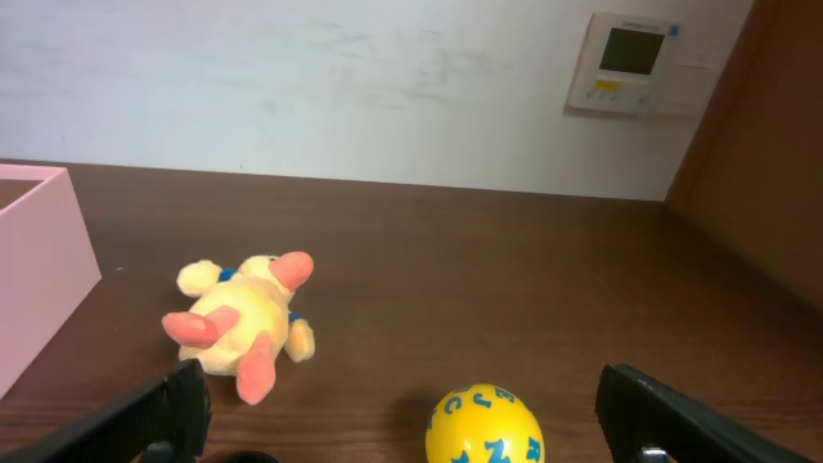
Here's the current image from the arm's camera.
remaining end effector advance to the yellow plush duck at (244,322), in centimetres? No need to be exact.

15 centimetres.

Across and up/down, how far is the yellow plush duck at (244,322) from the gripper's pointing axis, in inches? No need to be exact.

Left: 4 inches; down: 4 inches.

